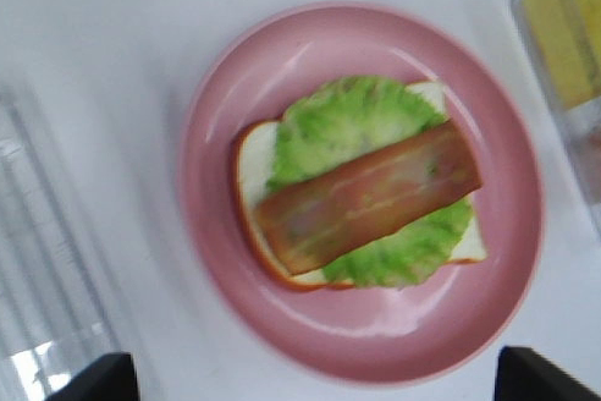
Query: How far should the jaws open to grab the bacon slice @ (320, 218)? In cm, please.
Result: Roughly 4.2 cm
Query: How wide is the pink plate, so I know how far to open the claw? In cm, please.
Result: Roughly 20.7 cm
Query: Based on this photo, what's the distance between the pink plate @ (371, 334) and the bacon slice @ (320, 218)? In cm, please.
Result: Roughly 7.7 cm
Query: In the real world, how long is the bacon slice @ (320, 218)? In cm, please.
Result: Roughly 12.0 cm
